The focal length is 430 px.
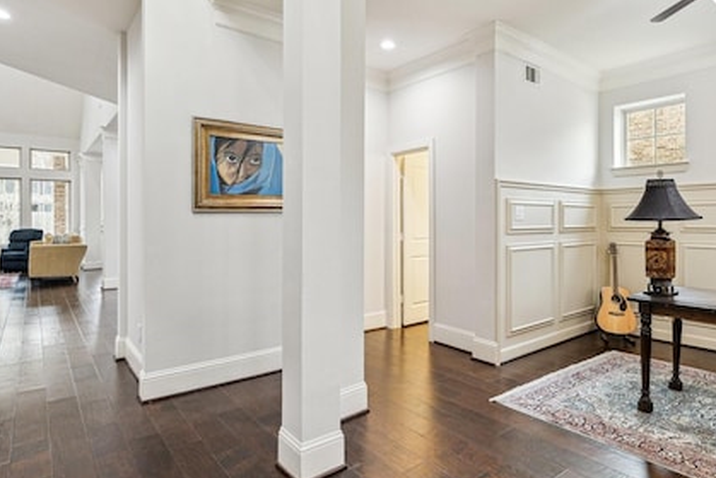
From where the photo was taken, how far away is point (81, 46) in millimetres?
4454

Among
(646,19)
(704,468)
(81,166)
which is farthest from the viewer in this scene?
(81,166)

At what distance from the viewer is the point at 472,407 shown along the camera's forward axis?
2871mm

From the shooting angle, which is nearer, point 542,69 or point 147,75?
point 147,75

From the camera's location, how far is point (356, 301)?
2.76 metres

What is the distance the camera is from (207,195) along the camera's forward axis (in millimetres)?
3404

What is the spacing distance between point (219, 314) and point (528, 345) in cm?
268

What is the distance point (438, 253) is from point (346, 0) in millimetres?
2490

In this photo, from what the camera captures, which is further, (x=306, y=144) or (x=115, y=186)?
(x=115, y=186)

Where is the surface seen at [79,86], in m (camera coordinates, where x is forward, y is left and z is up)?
(5.82, 3.36, 1.92)

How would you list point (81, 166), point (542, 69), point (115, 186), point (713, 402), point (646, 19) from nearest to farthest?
point (713, 402)
point (646, 19)
point (542, 69)
point (115, 186)
point (81, 166)

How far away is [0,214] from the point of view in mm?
11586

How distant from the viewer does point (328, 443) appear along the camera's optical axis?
2210 millimetres

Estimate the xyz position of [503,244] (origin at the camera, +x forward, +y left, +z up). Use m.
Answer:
(3.68, -1.32, -0.05)

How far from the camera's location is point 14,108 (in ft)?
35.1

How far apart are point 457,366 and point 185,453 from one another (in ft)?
6.87

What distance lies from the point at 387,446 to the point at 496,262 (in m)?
1.87

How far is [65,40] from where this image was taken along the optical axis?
431 cm

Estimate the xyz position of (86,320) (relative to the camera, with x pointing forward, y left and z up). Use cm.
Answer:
(589, 321, -96)

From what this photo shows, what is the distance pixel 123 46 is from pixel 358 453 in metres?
3.89

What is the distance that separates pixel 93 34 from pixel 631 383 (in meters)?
5.38

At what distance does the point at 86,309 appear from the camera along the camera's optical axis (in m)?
6.55

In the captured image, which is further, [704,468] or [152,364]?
[152,364]
